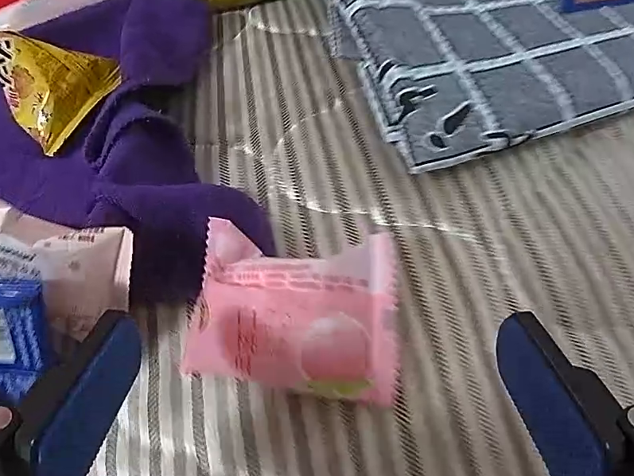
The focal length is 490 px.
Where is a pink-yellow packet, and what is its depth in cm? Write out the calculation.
Pixel: (302, 325)
Opposite edges: (200, 292), (393, 321)
Span in the image = √((393 − 200)² + (321 − 292)²) = 195 px
Physical span ≈ 6.1 cm
Depth = focal length × physical span ÷ span in the image = 490 × 6.1 ÷ 195 = 15.3 cm
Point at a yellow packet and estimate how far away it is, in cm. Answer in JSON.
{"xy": [50, 84], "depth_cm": 23.1}
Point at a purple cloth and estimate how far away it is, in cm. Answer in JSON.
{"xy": [126, 170], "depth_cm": 17.4}
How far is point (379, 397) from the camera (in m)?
0.140
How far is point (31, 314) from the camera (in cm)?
12.4
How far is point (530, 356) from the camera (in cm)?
9.1
